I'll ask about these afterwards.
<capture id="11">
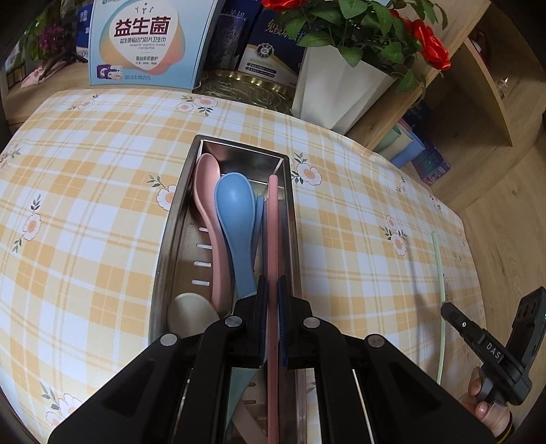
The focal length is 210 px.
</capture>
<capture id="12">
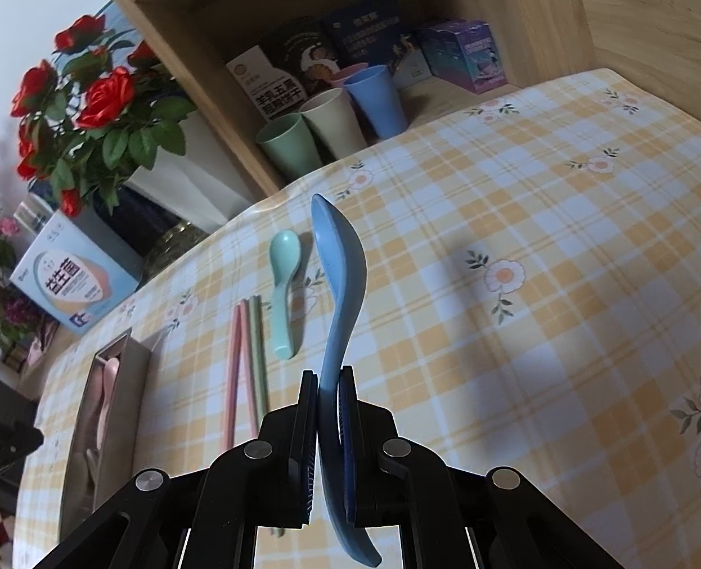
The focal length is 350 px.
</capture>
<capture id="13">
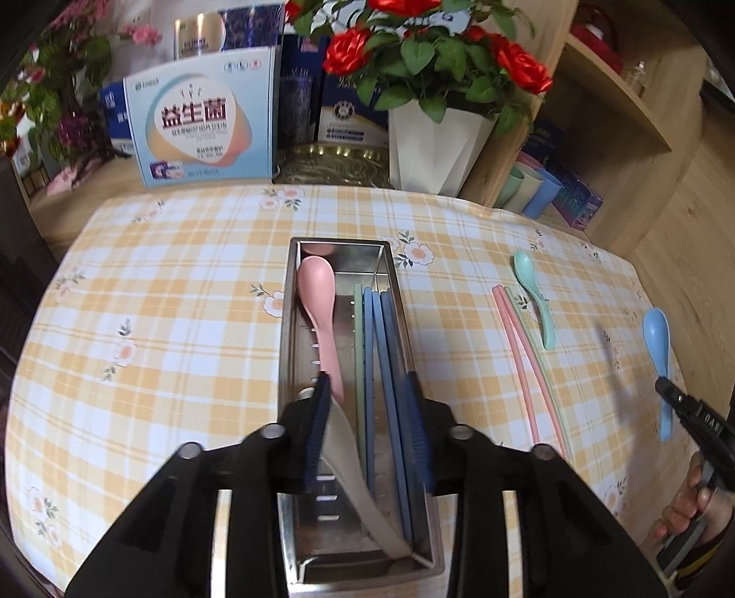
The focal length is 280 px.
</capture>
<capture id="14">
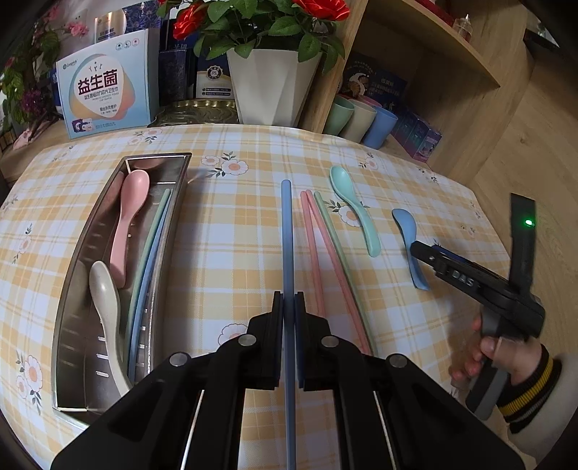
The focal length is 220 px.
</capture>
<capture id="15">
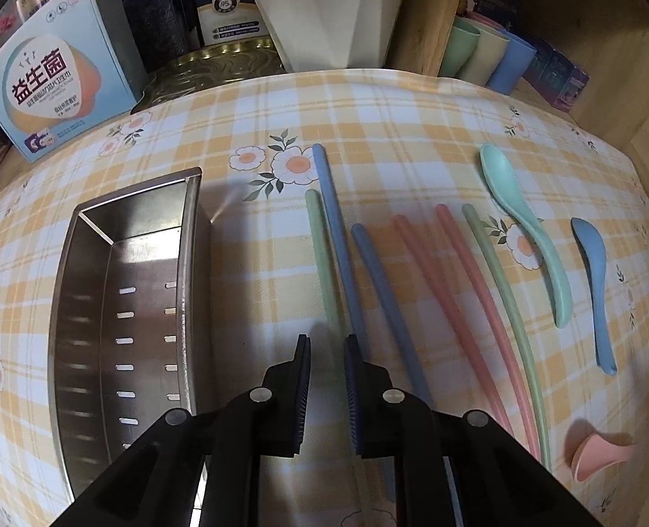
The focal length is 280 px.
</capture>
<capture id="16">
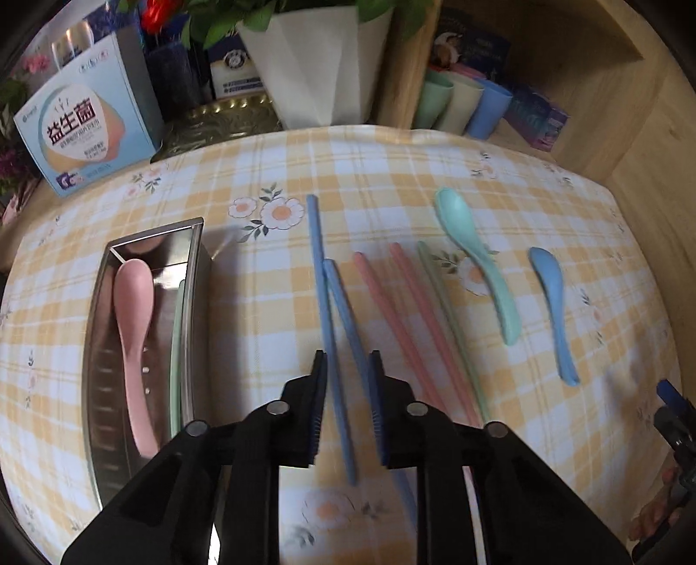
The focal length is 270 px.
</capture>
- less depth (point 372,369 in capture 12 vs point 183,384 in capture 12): point 372,369 in capture 12
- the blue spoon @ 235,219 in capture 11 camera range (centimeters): 18.0
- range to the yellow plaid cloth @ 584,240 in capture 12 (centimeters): 21.5
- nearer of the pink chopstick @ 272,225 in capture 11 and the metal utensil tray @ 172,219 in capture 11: metal utensil tray
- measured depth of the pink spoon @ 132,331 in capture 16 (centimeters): 14.8
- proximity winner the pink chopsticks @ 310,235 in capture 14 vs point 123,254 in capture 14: point 123,254 in capture 14
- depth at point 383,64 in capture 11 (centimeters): 20.7
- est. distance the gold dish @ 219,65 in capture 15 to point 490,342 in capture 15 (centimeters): 45.5
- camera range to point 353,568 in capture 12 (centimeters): 14.5
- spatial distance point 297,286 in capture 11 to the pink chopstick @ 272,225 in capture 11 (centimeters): 4.9
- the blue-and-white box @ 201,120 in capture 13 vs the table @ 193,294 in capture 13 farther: blue-and-white box
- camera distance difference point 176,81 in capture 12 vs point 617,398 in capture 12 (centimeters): 17.2
